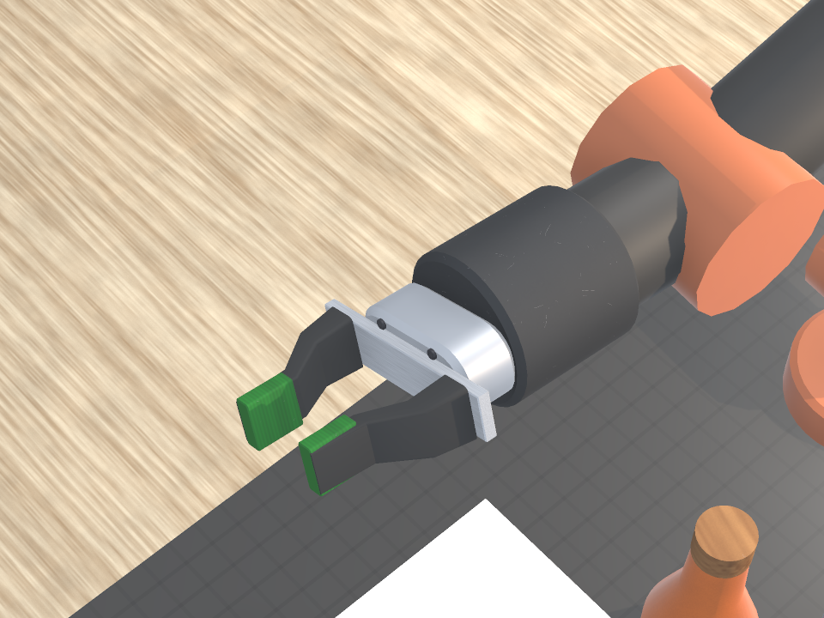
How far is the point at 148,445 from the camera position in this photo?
198.7 centimetres

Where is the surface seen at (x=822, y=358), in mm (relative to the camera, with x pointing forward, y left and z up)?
(1205, -257, -31)

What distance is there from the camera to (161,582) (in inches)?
45.19

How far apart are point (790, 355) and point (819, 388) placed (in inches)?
1.21

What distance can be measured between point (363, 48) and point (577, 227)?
1.541 m

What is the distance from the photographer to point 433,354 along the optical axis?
2.556 ft

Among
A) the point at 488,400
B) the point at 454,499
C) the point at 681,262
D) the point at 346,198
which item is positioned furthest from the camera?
the point at 346,198

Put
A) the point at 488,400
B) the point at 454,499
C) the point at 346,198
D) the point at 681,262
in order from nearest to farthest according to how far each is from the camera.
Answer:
the point at 488,400, the point at 681,262, the point at 454,499, the point at 346,198

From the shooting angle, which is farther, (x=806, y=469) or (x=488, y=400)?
(x=806, y=469)

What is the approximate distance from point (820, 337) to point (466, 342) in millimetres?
495

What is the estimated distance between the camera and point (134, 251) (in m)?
2.133

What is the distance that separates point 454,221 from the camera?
2.163 meters

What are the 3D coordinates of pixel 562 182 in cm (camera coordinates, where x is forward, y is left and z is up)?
(219.7, -17.2, 14.5)

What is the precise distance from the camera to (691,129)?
33.27 inches

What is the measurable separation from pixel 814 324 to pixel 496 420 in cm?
21.1

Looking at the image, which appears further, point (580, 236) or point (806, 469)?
point (806, 469)

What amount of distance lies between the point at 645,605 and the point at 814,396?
0.851 feet

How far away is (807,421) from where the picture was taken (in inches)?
47.26

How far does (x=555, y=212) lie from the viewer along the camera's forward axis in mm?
810

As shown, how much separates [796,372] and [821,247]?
110 millimetres

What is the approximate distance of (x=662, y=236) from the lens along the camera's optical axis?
828 millimetres

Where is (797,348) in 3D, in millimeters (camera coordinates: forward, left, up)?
(1209, -243, -25)

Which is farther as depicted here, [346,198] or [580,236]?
[346,198]
